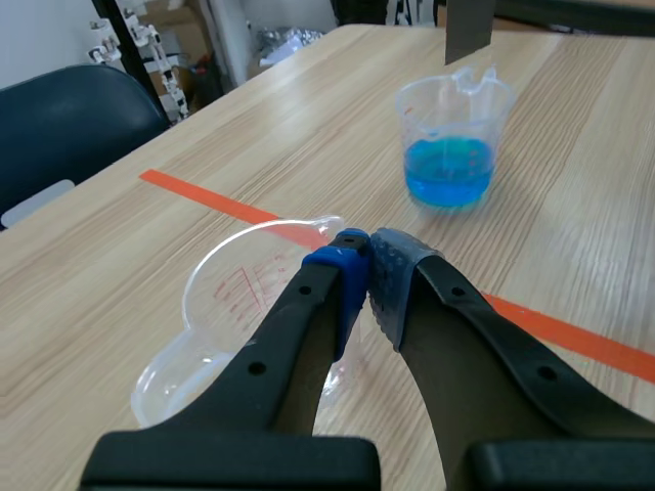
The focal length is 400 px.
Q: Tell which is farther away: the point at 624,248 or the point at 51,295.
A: the point at 51,295
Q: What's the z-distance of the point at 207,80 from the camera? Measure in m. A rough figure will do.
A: around 2.29 metres
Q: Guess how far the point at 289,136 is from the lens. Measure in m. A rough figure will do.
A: around 0.50 metres
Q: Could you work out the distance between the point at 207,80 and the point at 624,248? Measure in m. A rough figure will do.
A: around 2.40 metres
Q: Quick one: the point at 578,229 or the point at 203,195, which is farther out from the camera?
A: the point at 203,195
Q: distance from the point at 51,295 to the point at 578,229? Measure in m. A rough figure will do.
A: around 0.45 metres
